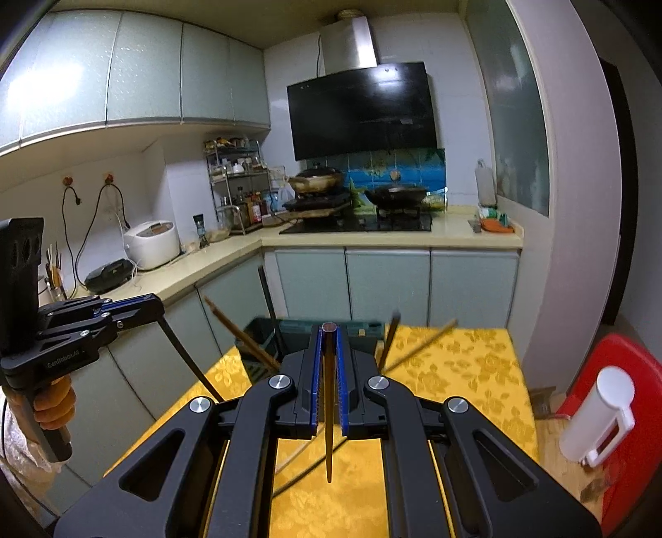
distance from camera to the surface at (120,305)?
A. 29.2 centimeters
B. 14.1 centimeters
B
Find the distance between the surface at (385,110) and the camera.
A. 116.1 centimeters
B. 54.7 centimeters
A
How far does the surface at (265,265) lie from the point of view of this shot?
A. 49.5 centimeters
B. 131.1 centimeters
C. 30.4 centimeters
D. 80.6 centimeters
B
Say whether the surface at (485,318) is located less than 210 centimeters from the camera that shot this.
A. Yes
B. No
A
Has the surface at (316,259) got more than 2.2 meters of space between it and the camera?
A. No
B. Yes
A
